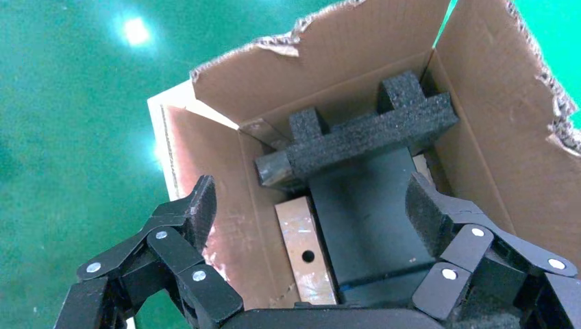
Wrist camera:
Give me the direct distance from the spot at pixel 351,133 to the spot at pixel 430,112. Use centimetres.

Straight line: 7cm.

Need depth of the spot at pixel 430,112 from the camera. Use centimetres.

26cm, roughly.

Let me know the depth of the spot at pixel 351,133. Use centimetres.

I'd say 27cm.

